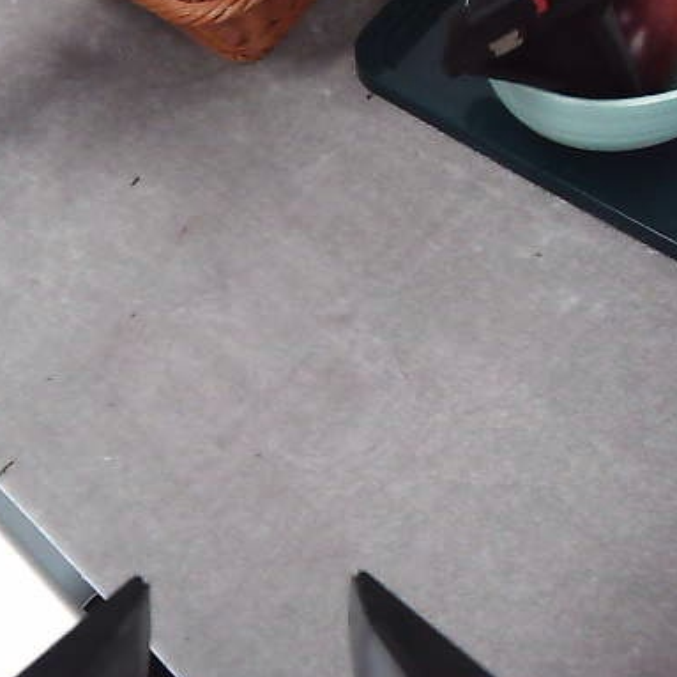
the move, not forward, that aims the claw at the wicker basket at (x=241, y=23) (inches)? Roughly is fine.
Left by 0 inches, up by 4 inches
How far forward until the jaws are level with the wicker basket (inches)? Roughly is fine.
12 inches
